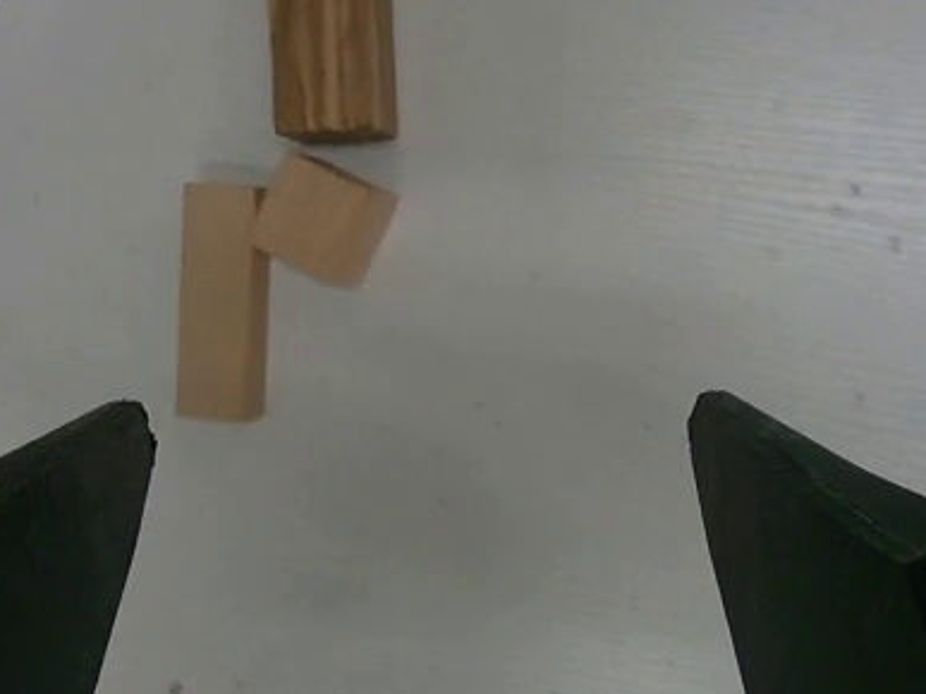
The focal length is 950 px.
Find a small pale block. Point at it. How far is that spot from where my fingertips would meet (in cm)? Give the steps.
Where the fingertips would meet: pixel (418, 416), depth: about 14.9 cm
Small pale block: pixel (321, 221), depth: about 27.1 cm
Forward = object depth - fingertip depth = 27.1 - 14.9 = 12.2 cm
Right of the fingertips: about -3.2 cm
Down from the fingertips: about -4.0 cm
Total distance = sqrt(forward^2 + right^2 + down^2) = sqrt(12.2^2 + (-3.2)^2 + (-4.0)^2) = 13.2 cm
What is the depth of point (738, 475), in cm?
12.4
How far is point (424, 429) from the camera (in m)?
0.298
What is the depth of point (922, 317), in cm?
26.4
